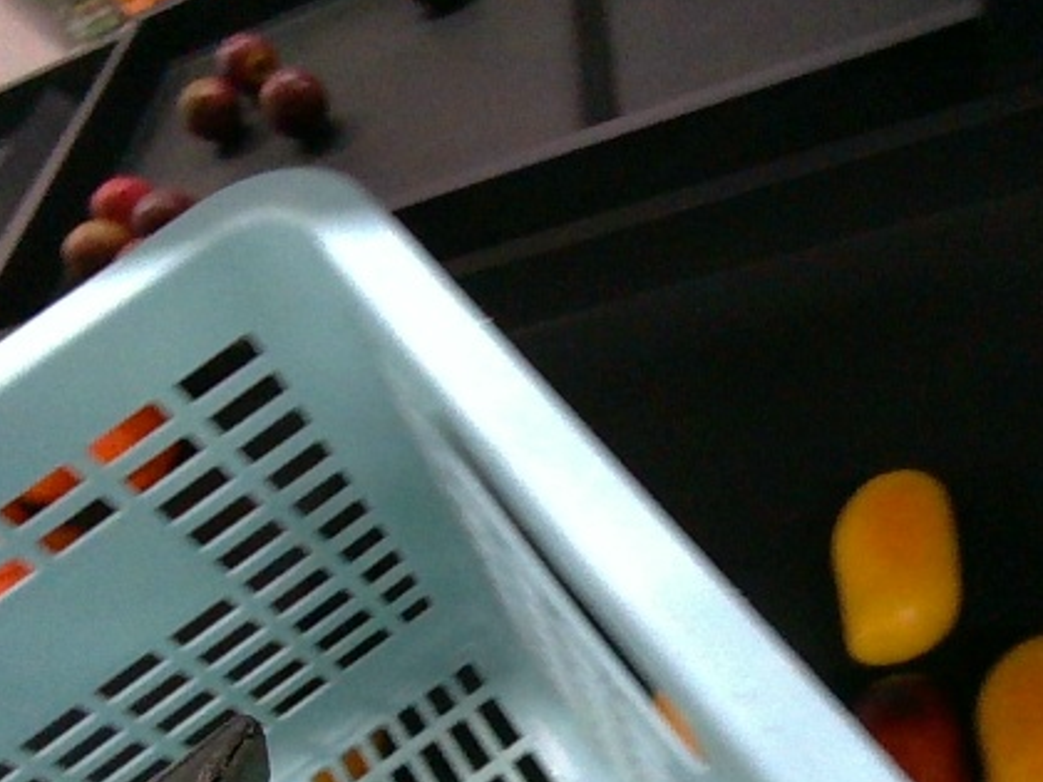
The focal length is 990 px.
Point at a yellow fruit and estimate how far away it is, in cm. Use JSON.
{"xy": [897, 552], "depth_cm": 53.6}
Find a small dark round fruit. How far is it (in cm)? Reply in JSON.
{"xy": [296, 105], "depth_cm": 114.4}
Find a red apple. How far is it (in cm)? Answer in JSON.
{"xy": [112, 202], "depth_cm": 112.4}
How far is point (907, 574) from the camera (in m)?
0.527
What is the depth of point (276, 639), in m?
0.361
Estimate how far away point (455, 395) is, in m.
0.211
